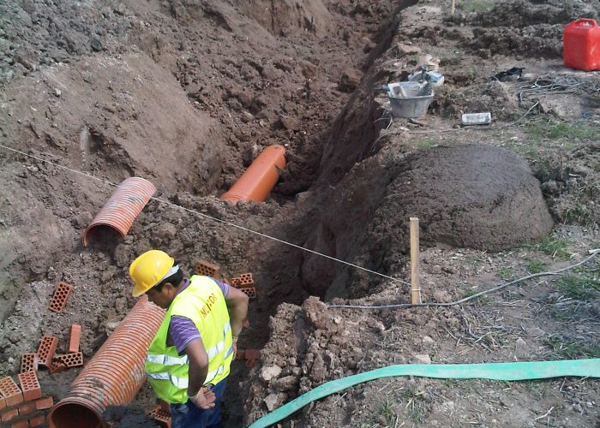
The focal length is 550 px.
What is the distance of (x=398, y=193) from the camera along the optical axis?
192 inches

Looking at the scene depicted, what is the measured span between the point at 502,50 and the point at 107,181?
20.4 feet

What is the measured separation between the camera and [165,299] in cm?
323

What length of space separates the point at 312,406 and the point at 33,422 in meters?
3.08

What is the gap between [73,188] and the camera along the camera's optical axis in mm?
6621

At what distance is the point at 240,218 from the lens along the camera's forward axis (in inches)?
268

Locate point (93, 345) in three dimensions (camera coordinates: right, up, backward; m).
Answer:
(-2.12, -1.35, -5.62)

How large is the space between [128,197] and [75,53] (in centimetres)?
271

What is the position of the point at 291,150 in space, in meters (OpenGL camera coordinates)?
(-0.16, 1.14, -9.79)

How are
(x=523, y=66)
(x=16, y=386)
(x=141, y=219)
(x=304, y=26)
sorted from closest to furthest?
(x=16, y=386), (x=141, y=219), (x=523, y=66), (x=304, y=26)

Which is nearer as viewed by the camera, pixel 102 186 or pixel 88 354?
pixel 88 354

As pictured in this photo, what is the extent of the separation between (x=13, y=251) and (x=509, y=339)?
4986 mm

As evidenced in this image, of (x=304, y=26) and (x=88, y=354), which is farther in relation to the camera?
(x=304, y=26)

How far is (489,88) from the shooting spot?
6922mm

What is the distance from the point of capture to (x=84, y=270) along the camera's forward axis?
618 cm

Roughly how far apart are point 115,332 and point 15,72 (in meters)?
3.77

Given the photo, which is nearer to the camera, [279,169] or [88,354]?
[88,354]

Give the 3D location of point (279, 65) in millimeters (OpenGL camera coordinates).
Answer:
(-416, 3073, -11320)

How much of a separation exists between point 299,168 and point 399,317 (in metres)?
5.91

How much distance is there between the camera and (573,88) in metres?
6.80

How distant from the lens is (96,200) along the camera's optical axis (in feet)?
22.1

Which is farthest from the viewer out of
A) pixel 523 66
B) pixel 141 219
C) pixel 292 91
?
pixel 292 91

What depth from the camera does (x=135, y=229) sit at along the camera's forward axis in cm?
640
